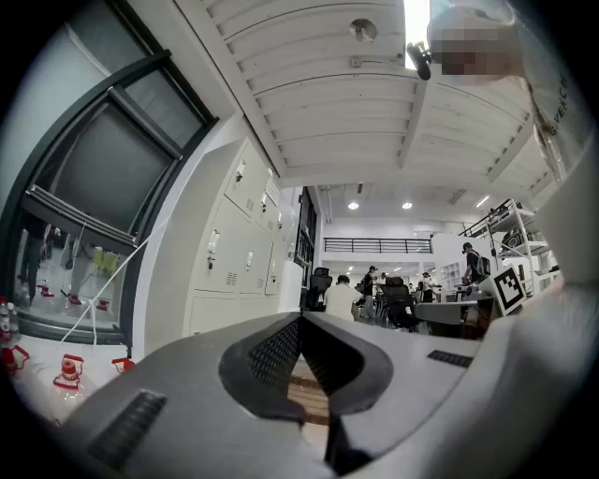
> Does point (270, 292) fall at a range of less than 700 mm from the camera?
no
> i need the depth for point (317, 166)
213.0 cm
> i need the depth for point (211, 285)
57.4 cm
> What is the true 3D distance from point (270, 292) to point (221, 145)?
139.8 cm
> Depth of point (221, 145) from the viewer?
106.7 cm
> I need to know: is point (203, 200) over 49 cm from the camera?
yes
